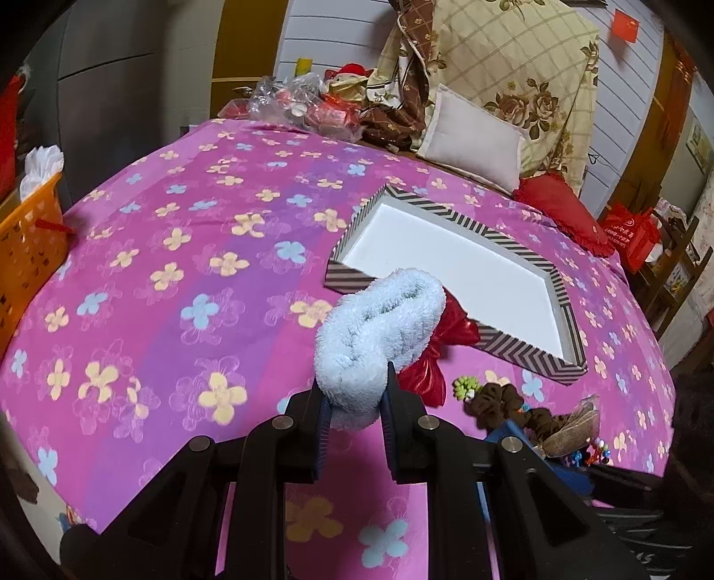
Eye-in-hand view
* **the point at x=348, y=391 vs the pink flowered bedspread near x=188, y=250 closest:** The point at x=348, y=391
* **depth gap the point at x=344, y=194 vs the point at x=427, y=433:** 0.366 metres
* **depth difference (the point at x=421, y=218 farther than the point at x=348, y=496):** 0.270 metres
